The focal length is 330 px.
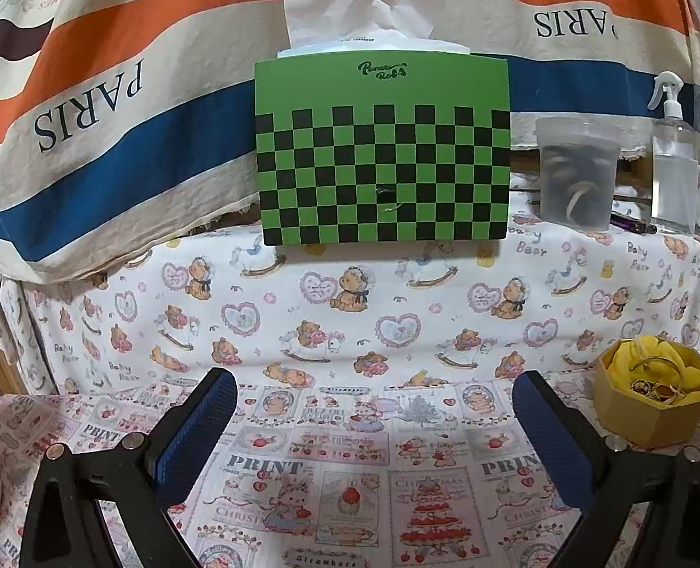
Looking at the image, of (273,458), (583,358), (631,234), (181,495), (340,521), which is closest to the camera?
(181,495)

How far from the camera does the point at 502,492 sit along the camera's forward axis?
6.35 inches

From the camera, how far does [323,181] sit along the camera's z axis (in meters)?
0.21

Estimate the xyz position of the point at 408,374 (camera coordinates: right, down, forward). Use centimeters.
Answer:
(5.2, 8.3, 28.6)

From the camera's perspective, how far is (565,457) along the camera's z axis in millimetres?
63

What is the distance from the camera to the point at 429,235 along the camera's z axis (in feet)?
0.71

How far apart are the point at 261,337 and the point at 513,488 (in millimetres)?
228

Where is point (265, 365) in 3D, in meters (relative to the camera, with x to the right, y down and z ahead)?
(-0.079, 0.075, 0.289)

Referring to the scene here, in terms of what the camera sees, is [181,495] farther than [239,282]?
No

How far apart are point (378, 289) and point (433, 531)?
0.584 feet

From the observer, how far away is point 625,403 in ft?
0.56

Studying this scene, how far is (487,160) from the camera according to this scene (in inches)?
7.65

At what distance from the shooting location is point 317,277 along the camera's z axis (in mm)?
251

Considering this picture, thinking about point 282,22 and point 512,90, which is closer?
point 282,22

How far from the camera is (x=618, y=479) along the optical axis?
0.04 meters

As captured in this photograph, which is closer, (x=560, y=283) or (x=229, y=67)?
(x=229, y=67)

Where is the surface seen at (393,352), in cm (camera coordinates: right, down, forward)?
(3.6, 5.9, 27.3)

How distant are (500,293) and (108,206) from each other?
343mm

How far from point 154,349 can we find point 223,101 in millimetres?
248

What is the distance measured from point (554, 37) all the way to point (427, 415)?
424 millimetres

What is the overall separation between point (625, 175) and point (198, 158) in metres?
0.53

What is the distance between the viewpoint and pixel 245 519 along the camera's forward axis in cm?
15.3

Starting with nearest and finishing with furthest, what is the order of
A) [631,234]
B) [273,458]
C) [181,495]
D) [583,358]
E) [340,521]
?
1. [181,495]
2. [340,521]
3. [273,458]
4. [631,234]
5. [583,358]
